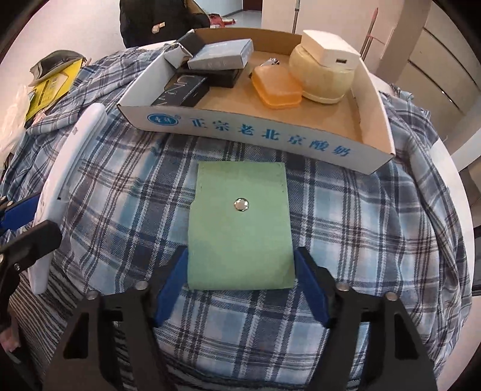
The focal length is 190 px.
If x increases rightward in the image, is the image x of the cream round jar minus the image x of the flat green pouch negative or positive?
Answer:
positive
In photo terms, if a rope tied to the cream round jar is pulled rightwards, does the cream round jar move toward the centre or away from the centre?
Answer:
away from the centre
